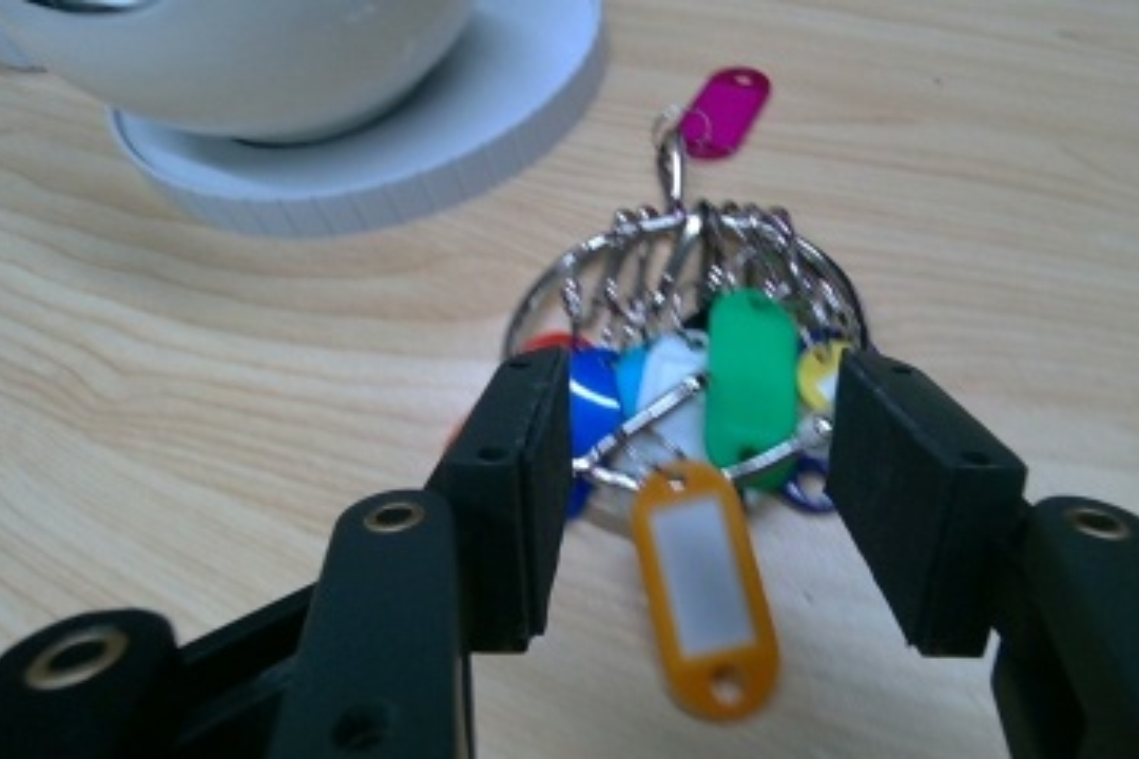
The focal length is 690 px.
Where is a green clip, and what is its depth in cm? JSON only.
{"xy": [754, 330], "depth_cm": 15.6}
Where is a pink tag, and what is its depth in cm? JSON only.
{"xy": [719, 115], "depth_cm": 21.9}
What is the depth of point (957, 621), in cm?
7.8
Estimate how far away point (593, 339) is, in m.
0.17
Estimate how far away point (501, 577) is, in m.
0.08
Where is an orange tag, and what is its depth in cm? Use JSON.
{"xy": [688, 520], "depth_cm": 13.2}
